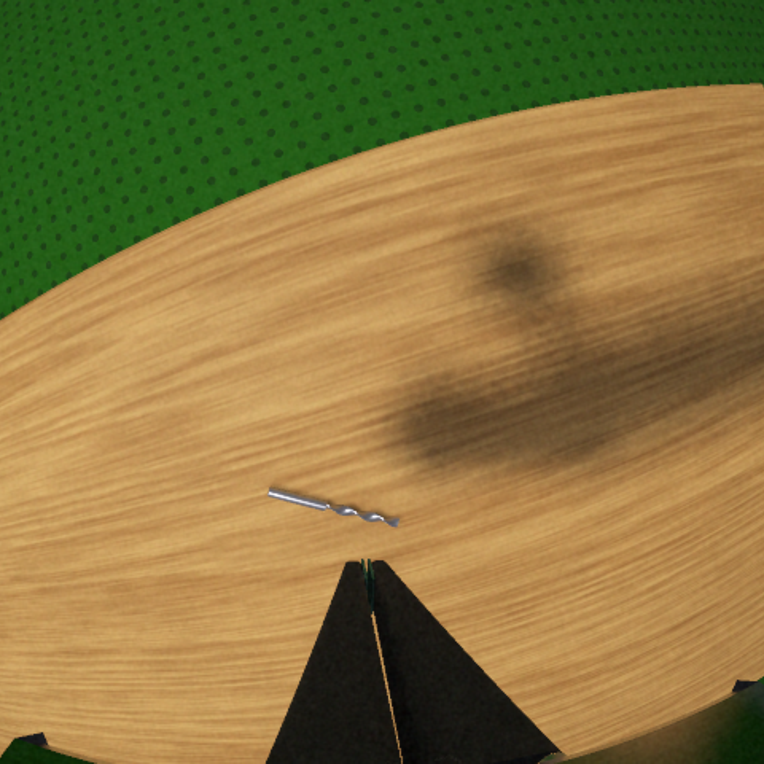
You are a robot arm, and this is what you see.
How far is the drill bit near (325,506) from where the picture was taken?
0.257 metres, roughly.
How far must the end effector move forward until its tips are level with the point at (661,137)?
The point at (661,137): 0.067 metres.
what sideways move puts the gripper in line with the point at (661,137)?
Roughly 0.189 metres to the right for the point at (661,137).
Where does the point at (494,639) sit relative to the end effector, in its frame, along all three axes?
I'd say 0.105 metres to the right, 0.123 metres down and 0.123 metres forward.
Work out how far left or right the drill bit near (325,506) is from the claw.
For the drill bit near (325,506): 0.012 metres to the left.
